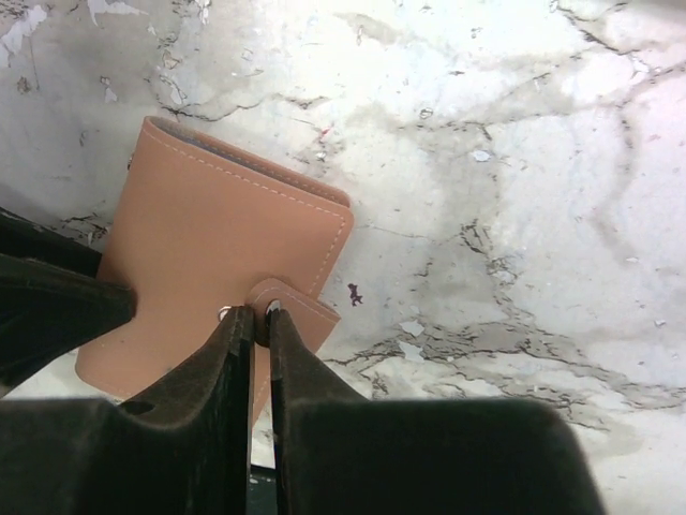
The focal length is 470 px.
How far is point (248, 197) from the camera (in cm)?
14.8
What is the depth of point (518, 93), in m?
0.14
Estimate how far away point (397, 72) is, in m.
0.15
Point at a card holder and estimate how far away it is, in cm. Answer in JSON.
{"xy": [230, 227], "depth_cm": 15.2}
